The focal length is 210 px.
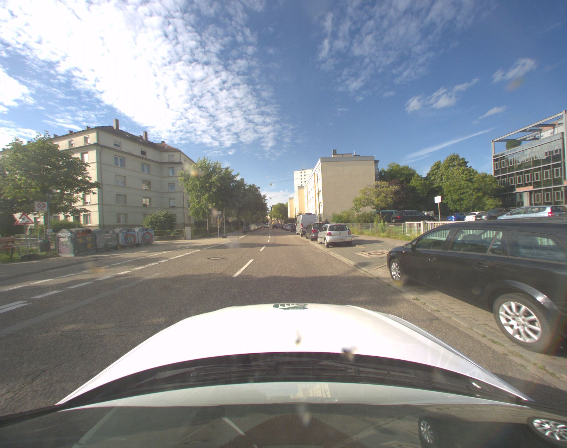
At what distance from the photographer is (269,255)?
10127mm

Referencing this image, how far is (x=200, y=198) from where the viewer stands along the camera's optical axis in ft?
96.9

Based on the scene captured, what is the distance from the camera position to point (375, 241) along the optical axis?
45.1 ft

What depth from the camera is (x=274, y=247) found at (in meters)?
13.6

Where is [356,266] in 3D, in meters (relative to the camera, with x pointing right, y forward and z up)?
(2.38, 7.31, -1.49)

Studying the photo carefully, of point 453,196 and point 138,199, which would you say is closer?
point 138,199

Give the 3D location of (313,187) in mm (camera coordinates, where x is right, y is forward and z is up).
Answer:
(7681, 62290, 10305)

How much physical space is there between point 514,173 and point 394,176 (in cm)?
2312

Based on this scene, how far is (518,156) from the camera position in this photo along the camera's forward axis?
134 ft

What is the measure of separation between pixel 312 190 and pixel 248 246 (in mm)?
50891

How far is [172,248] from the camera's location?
15410mm

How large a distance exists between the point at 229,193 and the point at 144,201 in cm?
2199

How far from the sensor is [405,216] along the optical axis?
2100 centimetres

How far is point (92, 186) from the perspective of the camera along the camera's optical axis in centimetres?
1599

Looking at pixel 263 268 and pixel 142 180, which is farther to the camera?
pixel 142 180

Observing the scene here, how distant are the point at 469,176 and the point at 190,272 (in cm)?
5642

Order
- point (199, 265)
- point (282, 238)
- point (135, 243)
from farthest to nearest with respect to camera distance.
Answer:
point (282, 238) > point (135, 243) > point (199, 265)

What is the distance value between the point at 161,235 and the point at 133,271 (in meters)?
18.1

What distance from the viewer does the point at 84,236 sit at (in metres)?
14.4

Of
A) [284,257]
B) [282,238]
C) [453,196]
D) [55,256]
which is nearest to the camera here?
[284,257]

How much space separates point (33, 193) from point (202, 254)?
13.9 meters

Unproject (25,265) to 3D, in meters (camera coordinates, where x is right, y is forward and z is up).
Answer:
(-13.29, 10.74, -2.16)

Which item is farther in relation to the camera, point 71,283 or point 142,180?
point 142,180
